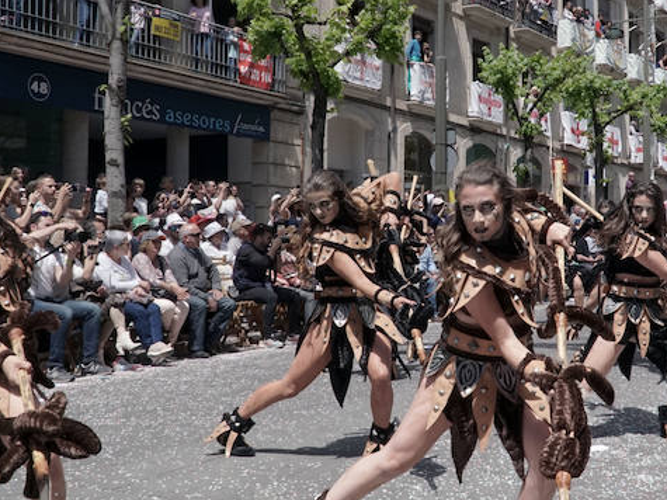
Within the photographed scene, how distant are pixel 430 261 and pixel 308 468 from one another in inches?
377

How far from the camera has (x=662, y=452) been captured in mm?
6017

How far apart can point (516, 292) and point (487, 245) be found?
24 cm

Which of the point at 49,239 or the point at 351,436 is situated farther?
the point at 49,239

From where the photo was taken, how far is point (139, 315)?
10803mm

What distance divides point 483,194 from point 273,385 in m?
2.82

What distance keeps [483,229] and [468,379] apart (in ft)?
2.10

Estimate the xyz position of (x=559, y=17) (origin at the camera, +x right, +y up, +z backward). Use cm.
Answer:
(824, 848, -3398)

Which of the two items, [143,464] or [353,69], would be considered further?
[353,69]

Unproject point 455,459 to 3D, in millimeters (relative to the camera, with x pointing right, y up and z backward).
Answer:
(527, -906, -4020)

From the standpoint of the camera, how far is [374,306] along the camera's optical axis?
603 cm

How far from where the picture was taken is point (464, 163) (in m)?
28.7

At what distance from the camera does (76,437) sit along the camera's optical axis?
126 inches

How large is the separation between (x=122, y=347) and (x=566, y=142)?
1035 inches

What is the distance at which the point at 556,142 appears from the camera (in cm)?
3377

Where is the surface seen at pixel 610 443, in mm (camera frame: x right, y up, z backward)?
(1899, -1327, -6314)

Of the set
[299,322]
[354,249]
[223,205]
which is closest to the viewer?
[354,249]

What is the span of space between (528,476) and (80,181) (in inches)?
644

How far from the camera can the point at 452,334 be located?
3.93 meters

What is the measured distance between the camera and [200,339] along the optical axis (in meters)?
11.5

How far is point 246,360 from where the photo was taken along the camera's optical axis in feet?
36.5

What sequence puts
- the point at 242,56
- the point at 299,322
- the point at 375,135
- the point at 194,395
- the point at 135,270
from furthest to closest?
the point at 375,135
the point at 242,56
the point at 299,322
the point at 135,270
the point at 194,395
